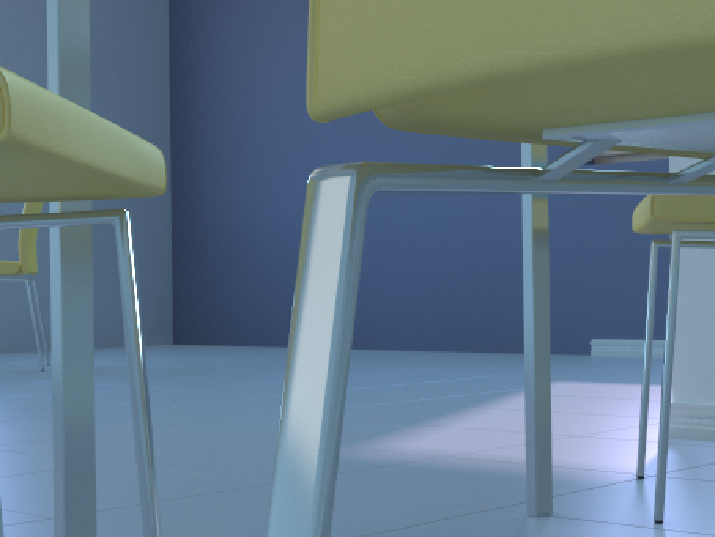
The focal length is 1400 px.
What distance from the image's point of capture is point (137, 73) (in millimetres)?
6814

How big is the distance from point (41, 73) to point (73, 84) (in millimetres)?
5445

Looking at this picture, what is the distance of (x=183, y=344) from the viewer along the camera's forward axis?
22.5 ft

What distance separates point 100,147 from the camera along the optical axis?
0.84m

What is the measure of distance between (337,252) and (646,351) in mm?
1469

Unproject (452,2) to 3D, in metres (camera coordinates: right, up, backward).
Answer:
(0.03, 0.08, -0.43)

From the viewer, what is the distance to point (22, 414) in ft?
10.3

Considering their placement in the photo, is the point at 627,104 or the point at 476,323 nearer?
the point at 627,104

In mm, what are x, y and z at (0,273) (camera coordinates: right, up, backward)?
(-1196, -17, -4819)

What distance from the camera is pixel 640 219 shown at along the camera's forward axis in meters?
1.74

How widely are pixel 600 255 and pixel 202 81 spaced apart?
246cm

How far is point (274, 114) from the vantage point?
6404 mm

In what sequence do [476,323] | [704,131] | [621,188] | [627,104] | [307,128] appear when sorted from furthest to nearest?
[307,128] → [476,323] → [621,188] → [704,131] → [627,104]

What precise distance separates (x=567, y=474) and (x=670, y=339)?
19.0 inches

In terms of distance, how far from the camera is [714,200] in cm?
152

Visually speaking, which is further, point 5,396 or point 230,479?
point 5,396

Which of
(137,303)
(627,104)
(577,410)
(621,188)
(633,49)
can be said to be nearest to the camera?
(633,49)

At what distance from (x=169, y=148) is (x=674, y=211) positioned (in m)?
5.58

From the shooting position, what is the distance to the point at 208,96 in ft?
22.1

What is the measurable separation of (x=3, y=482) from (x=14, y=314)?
14.5 ft

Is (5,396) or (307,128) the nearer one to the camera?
(5,396)

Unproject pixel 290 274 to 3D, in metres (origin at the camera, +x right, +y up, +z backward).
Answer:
(-0.30, -0.03, -6.33)

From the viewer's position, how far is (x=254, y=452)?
91.2 inches
